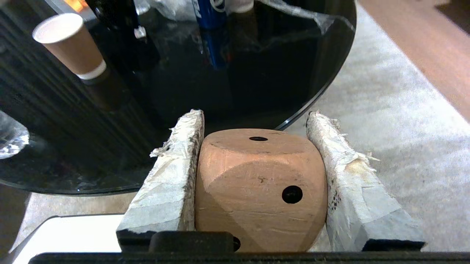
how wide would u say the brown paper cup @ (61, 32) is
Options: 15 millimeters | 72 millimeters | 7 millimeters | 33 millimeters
72 millimeters

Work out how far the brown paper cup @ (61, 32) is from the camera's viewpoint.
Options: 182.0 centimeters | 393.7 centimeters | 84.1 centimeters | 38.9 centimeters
38.9 centimeters

